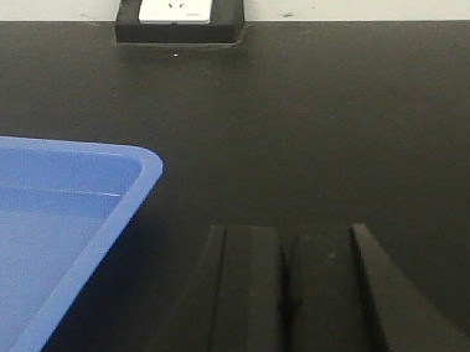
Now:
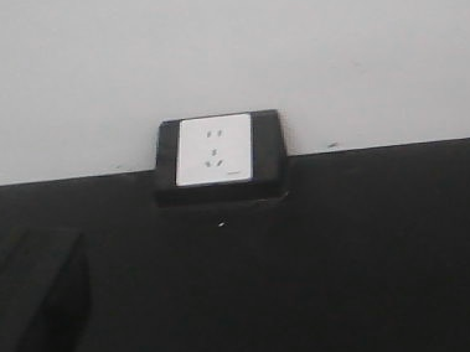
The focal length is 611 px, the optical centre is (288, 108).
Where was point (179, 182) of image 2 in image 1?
[141, 18]
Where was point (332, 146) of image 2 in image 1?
[287, 16]
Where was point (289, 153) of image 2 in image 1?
[246, 17]
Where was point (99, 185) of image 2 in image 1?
[63, 25]
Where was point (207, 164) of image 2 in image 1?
[170, 5]
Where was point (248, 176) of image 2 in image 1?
[205, 18]
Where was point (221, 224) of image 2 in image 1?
[172, 55]
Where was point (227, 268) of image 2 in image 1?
[177, 78]
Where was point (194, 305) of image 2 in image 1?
[143, 97]
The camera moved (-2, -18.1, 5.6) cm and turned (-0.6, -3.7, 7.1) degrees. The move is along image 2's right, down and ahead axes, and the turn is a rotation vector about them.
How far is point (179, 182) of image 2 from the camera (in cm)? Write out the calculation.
Match in image 1: (141, 18)
Lens distortion: small
Corrected for the turn = (141, 18) rotated by (0.6, 3.7, -7.1) degrees = (172, 29)
Shift in y = 29 − 182 = -153 px
Pixels from centre = 29 − 108 = -79 px
Depth = (focal length × move down − pixels from centre × move ahead) ÷ shift = (611 × (-18.1) − (-79) × 5.6) ÷ (-153) = (-11059.1 − (-442.4)) ÷ (-153) = -10616.7 ÷ (-153) = 69.4 cm
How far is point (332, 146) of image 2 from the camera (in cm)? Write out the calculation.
Match in image 1: (287, 16)
Lens distortion: small
Corrected for the turn = (287, 16) rotated by (0.6, 3.7, -7.1) degrees = (315, 8)
Shift in y = 8 − 146 = -138 px
Pixels from centre = 8 − 108 = -100 px
Depth = (focal length × move down − pixels from centre × move ahead) ÷ shift = (611 × (-18.1) − (-100) × 5.6) ÷ (-138) = (-11059.1 − (-560)) ÷ (-138) = -10499.1 ÷ (-138) = 76.1 cm
